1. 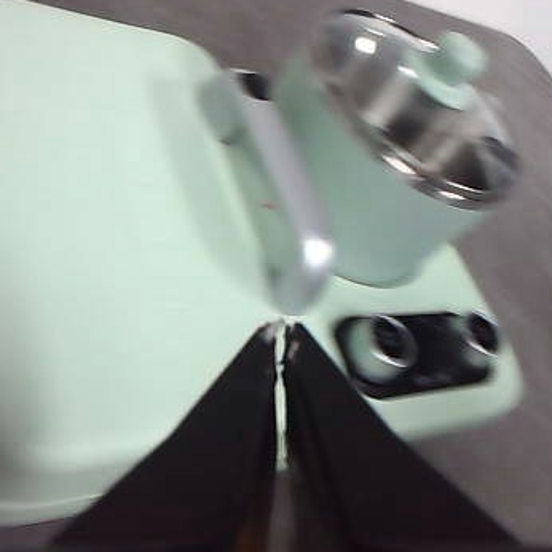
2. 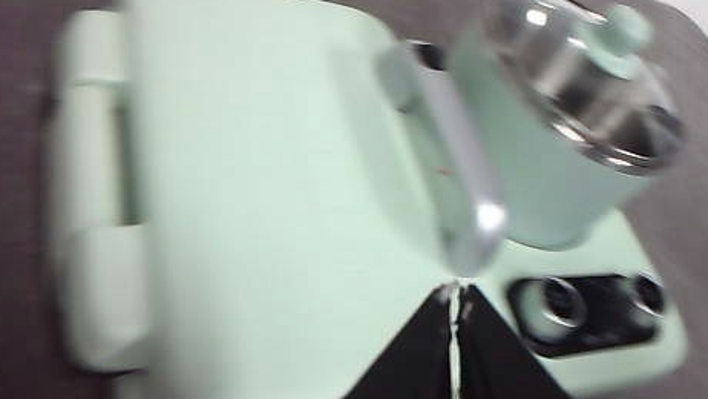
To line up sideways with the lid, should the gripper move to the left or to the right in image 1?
right
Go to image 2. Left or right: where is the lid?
right
